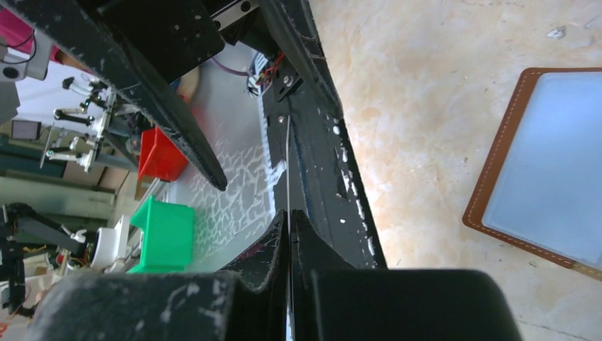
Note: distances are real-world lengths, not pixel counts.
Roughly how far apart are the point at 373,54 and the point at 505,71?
0.428 ft

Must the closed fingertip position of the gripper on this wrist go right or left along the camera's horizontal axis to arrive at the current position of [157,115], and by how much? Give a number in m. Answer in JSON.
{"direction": "left", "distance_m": 0.053}

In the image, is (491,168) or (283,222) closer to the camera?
(283,222)

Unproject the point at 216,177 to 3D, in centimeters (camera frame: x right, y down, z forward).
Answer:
(-3.7, 0.2, 13.5)

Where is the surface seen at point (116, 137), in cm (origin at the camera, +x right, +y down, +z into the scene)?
(-205.5, -39.1, 339.2)

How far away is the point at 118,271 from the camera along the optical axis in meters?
0.816

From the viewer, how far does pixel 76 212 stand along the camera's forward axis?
15.129 feet

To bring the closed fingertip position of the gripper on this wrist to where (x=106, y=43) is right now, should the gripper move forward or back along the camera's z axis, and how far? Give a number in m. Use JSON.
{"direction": "back", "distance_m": 0.037}

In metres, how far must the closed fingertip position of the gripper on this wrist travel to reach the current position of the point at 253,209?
0.265

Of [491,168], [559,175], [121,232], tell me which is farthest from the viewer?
[121,232]

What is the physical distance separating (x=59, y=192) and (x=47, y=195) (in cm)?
14.3

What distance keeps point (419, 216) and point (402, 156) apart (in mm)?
51

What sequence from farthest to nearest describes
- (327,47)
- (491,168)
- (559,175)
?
(327,47) → (491,168) → (559,175)

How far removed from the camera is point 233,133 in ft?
1.669

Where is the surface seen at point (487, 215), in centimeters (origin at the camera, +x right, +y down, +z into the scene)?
(11.1, 2.6, 18.2)

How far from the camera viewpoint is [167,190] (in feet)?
2.412

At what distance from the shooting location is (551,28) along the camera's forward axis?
7.26 inches

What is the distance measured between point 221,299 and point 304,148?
0.325 m

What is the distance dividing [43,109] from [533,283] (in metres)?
4.044

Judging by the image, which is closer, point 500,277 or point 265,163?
point 500,277

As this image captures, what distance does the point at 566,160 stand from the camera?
157 millimetres

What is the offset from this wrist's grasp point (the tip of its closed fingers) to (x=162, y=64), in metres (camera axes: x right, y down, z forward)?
(-0.070, -0.078, 0.014)

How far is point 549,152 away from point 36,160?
202.71 inches

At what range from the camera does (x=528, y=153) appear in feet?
0.561

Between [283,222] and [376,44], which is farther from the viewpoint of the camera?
[376,44]

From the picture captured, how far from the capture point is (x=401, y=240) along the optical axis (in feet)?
0.767

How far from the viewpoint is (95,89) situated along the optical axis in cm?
267.3
